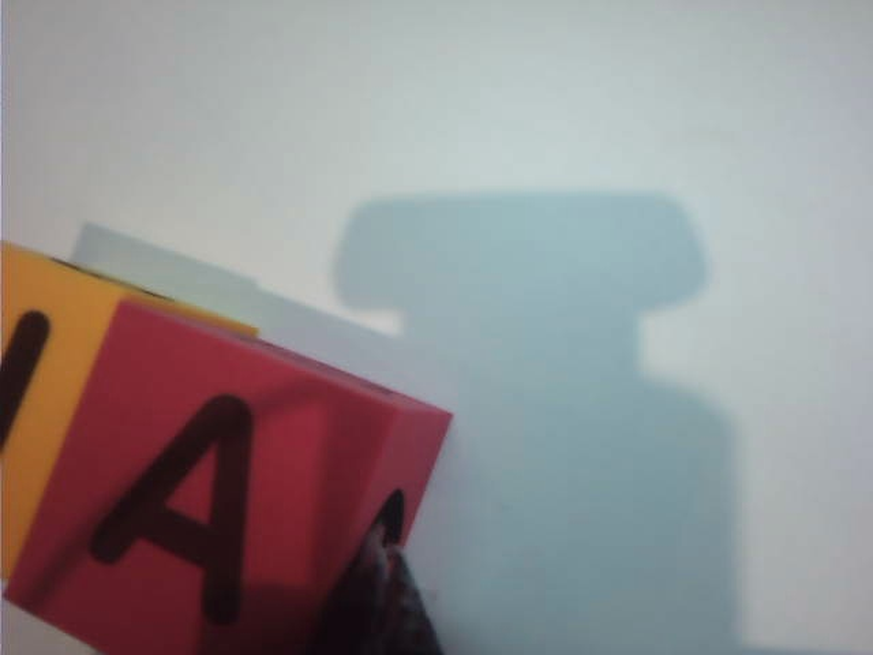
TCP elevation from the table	4.3 centimetres
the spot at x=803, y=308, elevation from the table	0.0 centimetres
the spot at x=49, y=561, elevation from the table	5.1 centimetres
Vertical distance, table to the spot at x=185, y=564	5.2 centimetres
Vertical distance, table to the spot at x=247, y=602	5.2 centimetres
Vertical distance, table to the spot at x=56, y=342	4.8 centimetres
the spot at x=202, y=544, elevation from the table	5.1 centimetres
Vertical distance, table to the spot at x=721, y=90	0.0 centimetres
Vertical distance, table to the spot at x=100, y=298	4.9 centimetres
